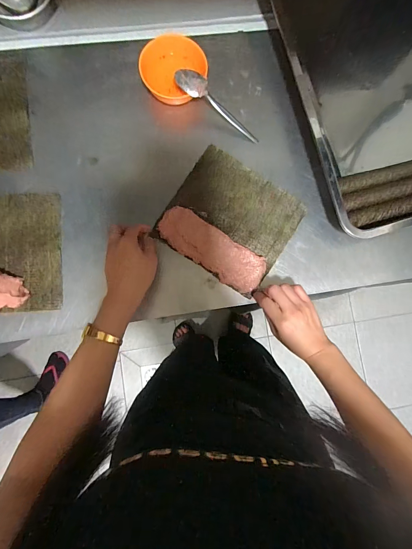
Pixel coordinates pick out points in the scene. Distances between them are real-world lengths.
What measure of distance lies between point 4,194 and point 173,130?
0.290 metres

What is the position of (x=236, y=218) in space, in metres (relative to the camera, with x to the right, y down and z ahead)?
(0.051, -0.093, 0.490)

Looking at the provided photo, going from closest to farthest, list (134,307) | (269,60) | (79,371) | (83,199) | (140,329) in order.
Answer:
(79,371)
(134,307)
(83,199)
(269,60)
(140,329)

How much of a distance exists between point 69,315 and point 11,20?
20.25 inches

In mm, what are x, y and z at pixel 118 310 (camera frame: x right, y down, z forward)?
(-110, 46, 368)

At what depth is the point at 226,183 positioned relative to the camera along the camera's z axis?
1.616 feet

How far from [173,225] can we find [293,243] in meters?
0.204

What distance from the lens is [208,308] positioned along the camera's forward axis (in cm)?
47.9

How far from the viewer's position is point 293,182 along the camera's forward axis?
505 millimetres

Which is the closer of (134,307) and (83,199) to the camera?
(134,307)

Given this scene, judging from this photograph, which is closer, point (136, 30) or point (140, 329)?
point (136, 30)

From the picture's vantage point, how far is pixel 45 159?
47.2 cm

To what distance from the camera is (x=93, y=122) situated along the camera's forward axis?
1.574 ft

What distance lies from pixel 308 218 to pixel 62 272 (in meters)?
0.413

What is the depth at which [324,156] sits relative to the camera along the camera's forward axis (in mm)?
458

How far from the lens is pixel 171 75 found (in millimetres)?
477

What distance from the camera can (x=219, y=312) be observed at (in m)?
1.265

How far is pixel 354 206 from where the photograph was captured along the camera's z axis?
1.568ft

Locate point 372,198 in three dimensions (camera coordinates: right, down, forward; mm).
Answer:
(272, -124, 479)

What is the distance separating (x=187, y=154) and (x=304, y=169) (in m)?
0.202

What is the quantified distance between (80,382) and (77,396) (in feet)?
0.050

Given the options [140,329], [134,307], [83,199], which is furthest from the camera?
[140,329]

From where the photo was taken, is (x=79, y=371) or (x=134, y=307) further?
(x=134, y=307)
